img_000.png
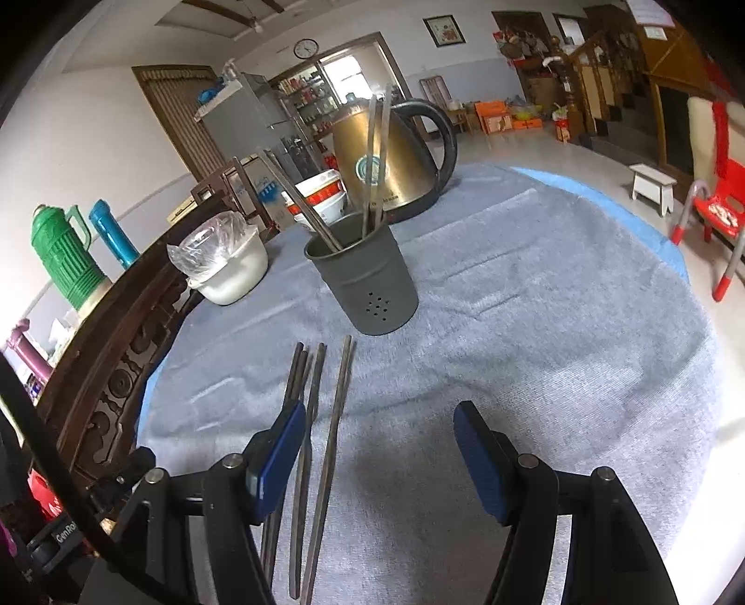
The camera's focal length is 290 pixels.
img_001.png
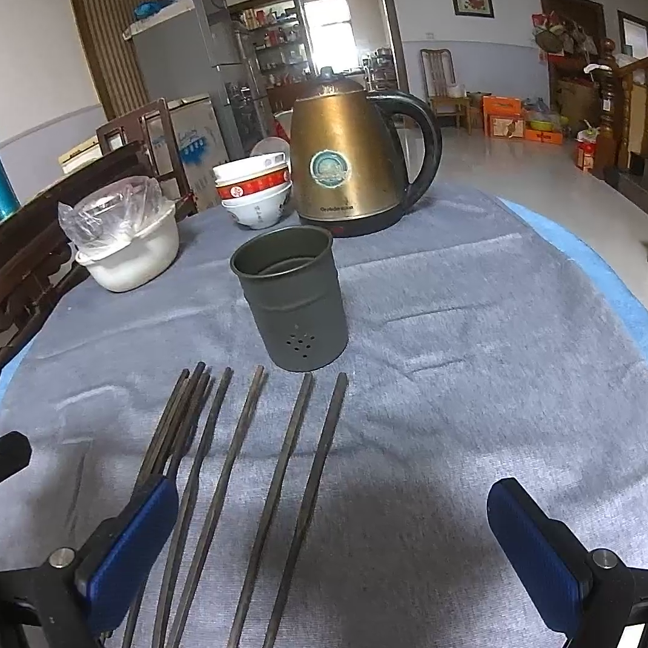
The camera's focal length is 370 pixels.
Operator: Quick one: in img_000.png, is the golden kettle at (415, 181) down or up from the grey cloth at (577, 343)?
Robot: up
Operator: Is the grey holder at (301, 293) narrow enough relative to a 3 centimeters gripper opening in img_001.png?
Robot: no
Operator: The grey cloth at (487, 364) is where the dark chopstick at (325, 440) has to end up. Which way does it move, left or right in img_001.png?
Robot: right
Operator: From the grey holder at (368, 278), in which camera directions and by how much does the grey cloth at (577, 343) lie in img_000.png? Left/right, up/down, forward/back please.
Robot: 16.4 centimeters right, 5.3 centimeters down, 5.2 centimeters back
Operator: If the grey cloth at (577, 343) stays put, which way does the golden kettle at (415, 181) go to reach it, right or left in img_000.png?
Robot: right
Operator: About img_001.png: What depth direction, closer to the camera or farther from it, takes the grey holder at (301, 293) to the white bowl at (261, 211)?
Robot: farther
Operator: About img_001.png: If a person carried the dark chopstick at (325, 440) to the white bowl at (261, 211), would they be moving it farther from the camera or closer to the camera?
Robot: farther
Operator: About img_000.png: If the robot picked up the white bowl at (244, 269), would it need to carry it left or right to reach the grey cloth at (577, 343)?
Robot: right
